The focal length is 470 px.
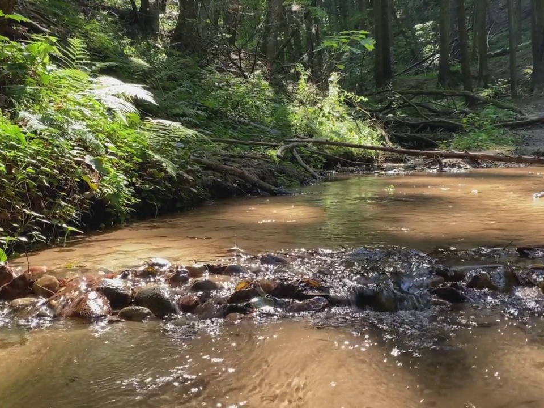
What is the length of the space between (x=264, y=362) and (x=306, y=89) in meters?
11.8

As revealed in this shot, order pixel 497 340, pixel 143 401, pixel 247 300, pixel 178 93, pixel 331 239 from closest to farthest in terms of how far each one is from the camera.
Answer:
pixel 143 401 → pixel 497 340 → pixel 247 300 → pixel 331 239 → pixel 178 93

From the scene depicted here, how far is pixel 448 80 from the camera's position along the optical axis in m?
19.6

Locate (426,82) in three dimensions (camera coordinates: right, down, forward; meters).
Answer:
(7.51, -5.88, 22.42)

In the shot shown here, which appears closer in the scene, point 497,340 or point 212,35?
point 497,340

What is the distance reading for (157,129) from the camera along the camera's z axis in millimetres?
6452

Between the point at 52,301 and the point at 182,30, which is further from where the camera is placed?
the point at 182,30

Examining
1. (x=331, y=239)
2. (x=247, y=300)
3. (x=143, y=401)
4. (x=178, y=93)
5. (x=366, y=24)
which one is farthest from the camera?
(x=366, y=24)

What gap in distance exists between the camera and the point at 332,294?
284 centimetres

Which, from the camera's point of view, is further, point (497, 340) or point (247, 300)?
point (247, 300)

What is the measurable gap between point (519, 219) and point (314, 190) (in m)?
3.54

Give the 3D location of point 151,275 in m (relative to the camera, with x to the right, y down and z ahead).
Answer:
(-0.83, 0.49, 3.25)

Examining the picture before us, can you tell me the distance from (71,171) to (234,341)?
2.78 m

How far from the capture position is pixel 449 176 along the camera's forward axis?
30.8 feet

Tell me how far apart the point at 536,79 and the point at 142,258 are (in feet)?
62.4

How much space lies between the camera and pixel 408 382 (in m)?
1.88

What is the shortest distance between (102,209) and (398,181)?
5688 mm

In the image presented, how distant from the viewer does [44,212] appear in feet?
13.2

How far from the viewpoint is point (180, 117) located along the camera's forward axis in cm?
915

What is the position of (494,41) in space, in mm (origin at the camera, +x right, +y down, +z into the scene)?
(14123, -10339, 29304)

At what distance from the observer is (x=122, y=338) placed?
2.43 metres

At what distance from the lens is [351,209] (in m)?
5.64

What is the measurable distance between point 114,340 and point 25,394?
0.55 meters
